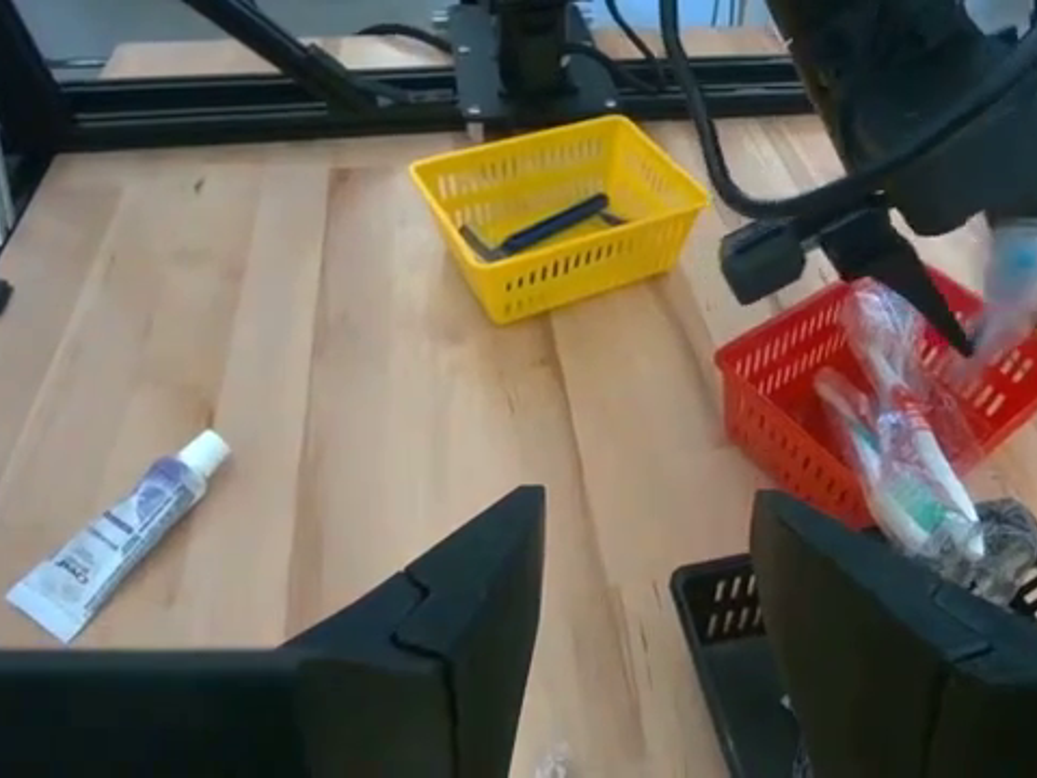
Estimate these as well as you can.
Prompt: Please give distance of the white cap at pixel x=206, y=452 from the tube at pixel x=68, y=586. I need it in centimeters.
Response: 7.5 centimeters

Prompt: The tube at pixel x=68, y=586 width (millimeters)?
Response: 27 millimeters

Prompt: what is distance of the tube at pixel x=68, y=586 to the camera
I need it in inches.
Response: 11.5 inches

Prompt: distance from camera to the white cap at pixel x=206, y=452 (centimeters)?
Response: 32.9 centimeters

